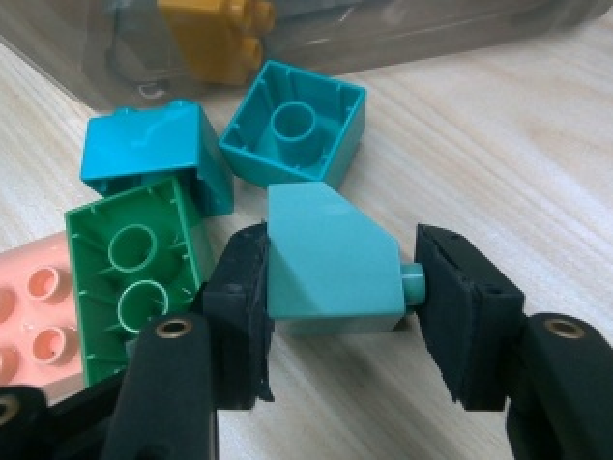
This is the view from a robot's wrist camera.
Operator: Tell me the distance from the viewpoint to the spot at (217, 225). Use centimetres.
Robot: about 13.3 cm
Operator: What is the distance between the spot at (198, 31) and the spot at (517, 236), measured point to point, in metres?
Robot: about 0.110 m
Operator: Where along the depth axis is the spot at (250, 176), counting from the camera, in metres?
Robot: about 0.128 m
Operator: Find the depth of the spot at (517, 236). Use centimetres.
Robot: about 12.1 cm
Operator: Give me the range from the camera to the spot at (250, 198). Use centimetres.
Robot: about 13.5 cm
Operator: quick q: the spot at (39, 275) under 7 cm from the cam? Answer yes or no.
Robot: no
